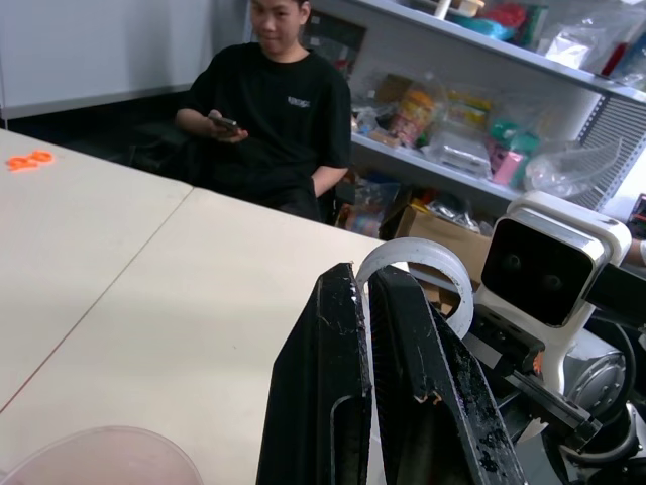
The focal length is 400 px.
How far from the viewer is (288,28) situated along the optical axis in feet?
3.58

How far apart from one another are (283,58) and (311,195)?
413 millimetres

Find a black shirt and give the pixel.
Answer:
[272, 112]

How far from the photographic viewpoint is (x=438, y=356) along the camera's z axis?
0.07m

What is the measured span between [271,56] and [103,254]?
88.1 cm

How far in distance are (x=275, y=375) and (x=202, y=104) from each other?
1.30m

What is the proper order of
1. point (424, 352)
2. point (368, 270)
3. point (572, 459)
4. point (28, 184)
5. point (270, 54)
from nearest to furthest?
point (424, 352)
point (368, 270)
point (572, 459)
point (28, 184)
point (270, 54)

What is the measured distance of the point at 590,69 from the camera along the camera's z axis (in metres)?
1.34

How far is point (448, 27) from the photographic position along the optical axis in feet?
4.32

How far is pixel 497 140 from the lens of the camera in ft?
5.22

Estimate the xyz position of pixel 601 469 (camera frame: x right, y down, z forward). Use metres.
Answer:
(0.214, 0.171, 0.299)

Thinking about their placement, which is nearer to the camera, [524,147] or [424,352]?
[424,352]

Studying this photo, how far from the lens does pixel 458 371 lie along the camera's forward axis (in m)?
0.07

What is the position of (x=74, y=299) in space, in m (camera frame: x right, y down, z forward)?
(-0.254, 0.057, 0.411)

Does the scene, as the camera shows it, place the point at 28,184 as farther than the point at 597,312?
Yes

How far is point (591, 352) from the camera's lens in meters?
0.24

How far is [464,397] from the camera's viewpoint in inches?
2.50

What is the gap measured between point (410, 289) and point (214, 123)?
3.550 ft
